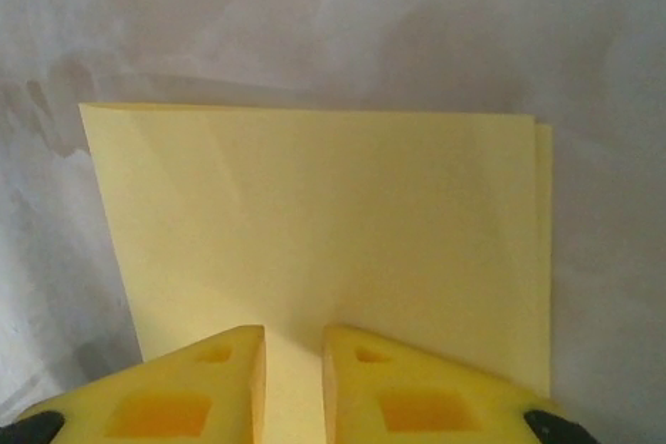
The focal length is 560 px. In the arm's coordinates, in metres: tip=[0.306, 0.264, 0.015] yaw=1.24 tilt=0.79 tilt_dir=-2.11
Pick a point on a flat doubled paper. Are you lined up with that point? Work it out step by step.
Flat doubled paper: pixel (322, 222)
Where the gripper would land if lowered straight down: (310, 345)
Gap right in the picture ≈ 0.002 m
Gap up in the picture ≈ 0.024 m
Picture right, in the arm's axes = (cos(yaw), sin(yaw)) = (cos(1.24), sin(1.24)) = (0.325, 0.946)
Picture up, in the arm's axes = (-sin(yaw), cos(yaw)) = (-0.946, 0.325)
Move = gap right · picture right + gap up · picture up = 0.002 · (0.325, 0.946) + 0.024 · (-0.946, 0.325) = (-0.022, 0.010) m
Target = tip + move = (0.306, 0.264) + (-0.022, 0.010) = (0.284, 0.274) m
Length of the move = √((-0.022)² + 0.010²) = 0.024 m
Lined up (within 0.02 m)? 0.024 ≥ 0.02, so no
